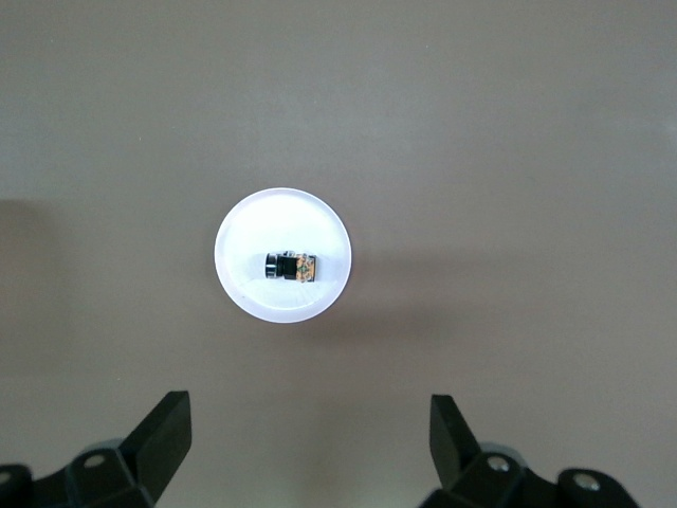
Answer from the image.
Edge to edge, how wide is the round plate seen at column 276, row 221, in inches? Approximately 7.2 in
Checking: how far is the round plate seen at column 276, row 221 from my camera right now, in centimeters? Approximately 56.1 cm
